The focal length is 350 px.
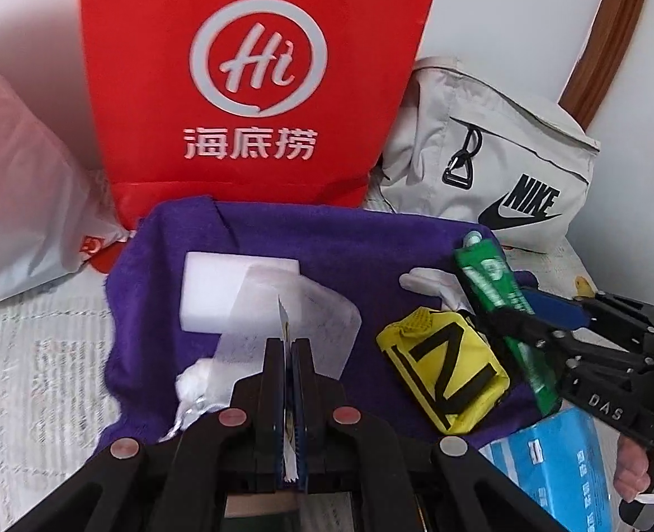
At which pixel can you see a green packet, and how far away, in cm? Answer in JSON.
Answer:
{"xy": [492, 275], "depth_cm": 22.5}

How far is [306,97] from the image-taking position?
21.4 centimetres

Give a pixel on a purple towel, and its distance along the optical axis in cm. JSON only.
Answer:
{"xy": [347, 253], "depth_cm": 31.0}

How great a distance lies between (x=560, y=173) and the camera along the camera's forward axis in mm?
343

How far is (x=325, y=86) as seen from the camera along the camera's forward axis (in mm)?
211

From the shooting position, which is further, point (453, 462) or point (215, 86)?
point (215, 86)

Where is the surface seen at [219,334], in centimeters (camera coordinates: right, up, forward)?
(-7.6, -4.9, 23.2)

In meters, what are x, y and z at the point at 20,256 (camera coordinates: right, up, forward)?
(-0.209, 0.006, 0.167)

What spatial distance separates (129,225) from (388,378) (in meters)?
0.250

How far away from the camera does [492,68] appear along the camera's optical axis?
1.301 feet

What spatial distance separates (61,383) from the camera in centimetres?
17.5

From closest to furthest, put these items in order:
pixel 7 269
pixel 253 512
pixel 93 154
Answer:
1. pixel 253 512
2. pixel 7 269
3. pixel 93 154

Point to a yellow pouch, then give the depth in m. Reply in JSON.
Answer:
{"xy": [447, 376], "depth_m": 0.238}

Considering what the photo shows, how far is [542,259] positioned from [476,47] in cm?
30.1

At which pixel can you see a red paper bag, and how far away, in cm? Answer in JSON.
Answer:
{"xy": [257, 57], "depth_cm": 18.1}

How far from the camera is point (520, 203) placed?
1.118 ft

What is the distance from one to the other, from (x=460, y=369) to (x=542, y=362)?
0.071m

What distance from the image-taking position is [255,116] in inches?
8.50

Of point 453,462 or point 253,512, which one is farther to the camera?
point 253,512

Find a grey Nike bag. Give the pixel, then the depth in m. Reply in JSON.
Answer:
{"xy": [503, 175], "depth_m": 0.319}

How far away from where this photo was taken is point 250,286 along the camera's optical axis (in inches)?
8.76

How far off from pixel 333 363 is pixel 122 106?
0.225m

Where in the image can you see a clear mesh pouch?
(296,320)
